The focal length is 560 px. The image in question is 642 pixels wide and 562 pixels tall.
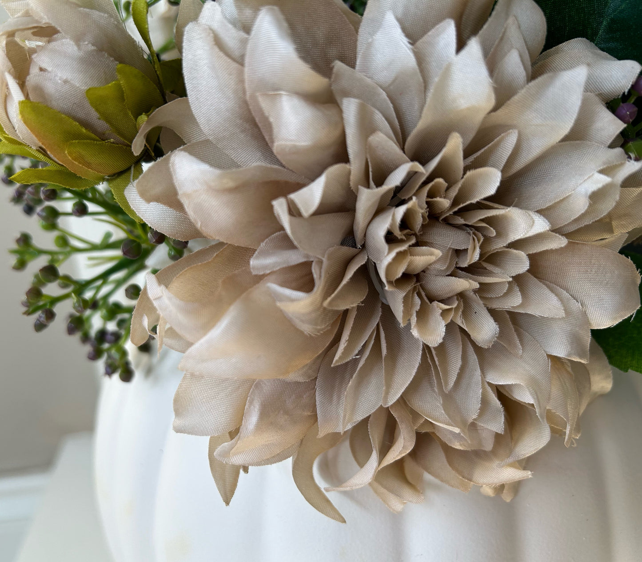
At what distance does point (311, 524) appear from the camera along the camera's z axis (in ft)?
0.94

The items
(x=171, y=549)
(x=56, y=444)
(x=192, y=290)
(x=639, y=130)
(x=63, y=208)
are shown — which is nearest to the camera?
(x=192, y=290)

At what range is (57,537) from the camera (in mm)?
604

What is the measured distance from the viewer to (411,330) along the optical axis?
208 millimetres

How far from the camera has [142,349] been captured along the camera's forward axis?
13.9 inches

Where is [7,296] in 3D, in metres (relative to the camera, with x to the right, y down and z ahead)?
(-0.35, 0.02, 0.63)

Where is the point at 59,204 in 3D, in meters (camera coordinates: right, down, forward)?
(-0.27, -0.08, 0.58)

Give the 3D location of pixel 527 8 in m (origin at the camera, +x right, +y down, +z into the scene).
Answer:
(0.08, -0.10, 0.21)

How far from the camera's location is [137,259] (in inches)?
13.3

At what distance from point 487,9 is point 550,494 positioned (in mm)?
231

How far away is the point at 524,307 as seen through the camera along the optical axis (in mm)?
210

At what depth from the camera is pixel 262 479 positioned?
12.0 inches

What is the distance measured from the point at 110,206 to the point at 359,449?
0.63ft

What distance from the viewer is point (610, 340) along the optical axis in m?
0.27

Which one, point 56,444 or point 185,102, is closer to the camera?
point 185,102

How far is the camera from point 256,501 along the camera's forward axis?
30 centimetres

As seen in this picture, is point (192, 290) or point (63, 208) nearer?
point (192, 290)

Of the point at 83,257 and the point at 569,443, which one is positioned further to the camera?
the point at 83,257

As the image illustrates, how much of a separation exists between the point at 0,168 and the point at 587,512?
57 centimetres

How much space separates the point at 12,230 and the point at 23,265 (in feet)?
1.05

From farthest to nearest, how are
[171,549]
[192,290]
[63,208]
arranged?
[63,208] → [171,549] → [192,290]
